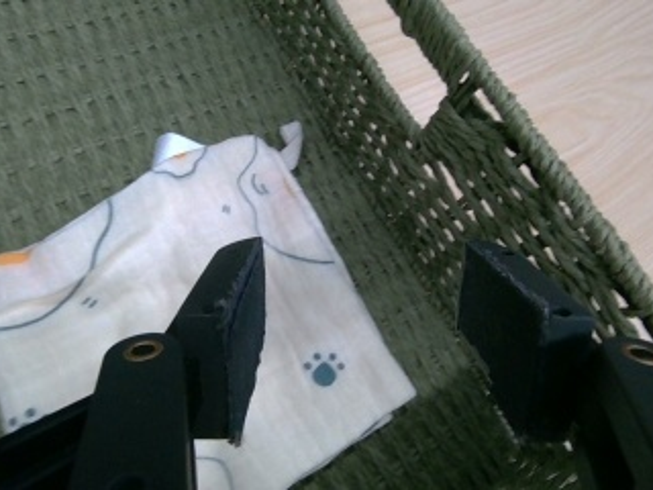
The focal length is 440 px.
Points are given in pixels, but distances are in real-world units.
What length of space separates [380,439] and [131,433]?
175mm

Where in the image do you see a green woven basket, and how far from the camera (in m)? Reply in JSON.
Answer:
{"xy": [505, 154], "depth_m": 0.145}

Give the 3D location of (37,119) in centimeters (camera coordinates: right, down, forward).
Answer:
(-14.8, -6.4, 22.4)

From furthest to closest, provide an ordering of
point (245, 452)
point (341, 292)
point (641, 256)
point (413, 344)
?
point (641, 256) → point (413, 344) → point (341, 292) → point (245, 452)

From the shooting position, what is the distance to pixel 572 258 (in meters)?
0.140

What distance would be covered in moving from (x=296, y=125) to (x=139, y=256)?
108 mm

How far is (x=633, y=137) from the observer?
1.018ft

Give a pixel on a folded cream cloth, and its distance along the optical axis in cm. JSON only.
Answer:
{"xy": [158, 274], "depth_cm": 19.4}

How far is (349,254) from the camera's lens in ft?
0.770

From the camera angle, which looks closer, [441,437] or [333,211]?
[441,437]

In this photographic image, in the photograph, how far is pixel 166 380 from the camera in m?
0.061

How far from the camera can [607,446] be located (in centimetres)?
6.3

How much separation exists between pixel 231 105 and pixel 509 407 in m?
0.219

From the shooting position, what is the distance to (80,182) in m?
0.219

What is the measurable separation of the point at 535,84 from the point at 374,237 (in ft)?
0.575

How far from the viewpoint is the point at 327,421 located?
189mm

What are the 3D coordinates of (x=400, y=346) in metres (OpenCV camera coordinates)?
(0.037, 0.051, 0.223)

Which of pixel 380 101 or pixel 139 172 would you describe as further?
pixel 139 172

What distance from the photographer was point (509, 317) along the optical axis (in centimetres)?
8.1
